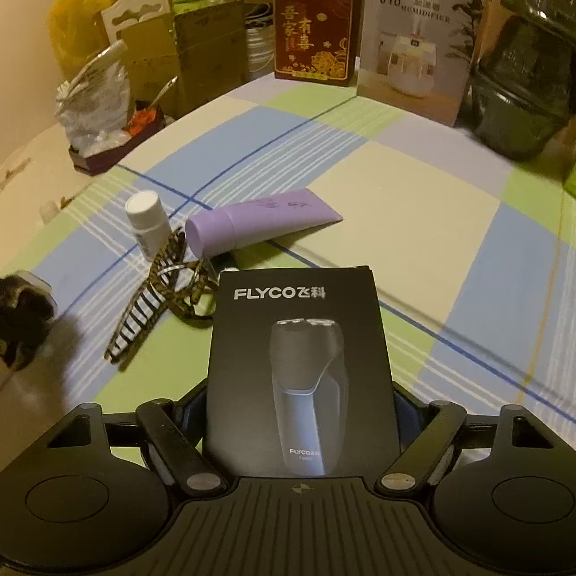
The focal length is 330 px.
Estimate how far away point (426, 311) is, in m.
0.20
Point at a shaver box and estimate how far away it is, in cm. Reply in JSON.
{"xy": [298, 367], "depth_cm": 12.0}
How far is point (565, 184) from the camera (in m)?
0.28
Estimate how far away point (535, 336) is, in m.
0.19
